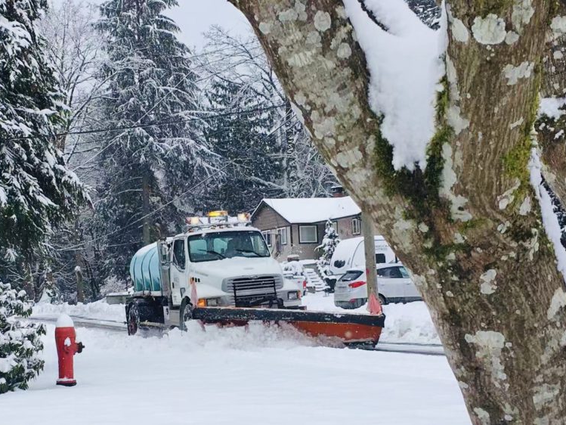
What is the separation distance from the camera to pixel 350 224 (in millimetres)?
48163

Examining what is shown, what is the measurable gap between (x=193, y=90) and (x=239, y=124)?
527 centimetres

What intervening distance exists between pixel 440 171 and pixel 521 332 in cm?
54

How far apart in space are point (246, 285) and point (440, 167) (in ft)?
37.3

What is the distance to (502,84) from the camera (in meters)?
2.07

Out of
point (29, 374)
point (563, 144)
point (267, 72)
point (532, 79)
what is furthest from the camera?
point (267, 72)

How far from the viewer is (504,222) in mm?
2192

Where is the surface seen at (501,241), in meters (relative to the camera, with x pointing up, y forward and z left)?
(-0.09, 2.20, -0.64)

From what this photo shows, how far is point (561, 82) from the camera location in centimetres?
355

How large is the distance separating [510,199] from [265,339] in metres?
10.2

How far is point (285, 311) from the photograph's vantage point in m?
12.0

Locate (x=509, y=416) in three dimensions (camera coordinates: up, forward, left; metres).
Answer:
(-0.63, 2.32, -0.71)

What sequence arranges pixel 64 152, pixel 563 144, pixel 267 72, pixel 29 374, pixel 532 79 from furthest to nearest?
pixel 267 72
pixel 64 152
pixel 29 374
pixel 563 144
pixel 532 79

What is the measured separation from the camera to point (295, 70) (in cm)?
228

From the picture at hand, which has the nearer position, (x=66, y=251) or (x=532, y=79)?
(x=532, y=79)

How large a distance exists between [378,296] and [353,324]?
9188mm

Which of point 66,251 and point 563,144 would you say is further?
point 66,251

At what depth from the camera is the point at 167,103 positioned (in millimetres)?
41553

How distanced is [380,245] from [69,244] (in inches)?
779

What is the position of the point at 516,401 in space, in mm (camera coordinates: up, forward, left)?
(-584, 2308, -724)

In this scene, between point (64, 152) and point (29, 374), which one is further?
point (64, 152)

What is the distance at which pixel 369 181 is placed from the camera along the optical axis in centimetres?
231

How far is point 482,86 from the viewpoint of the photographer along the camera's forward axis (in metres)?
2.08
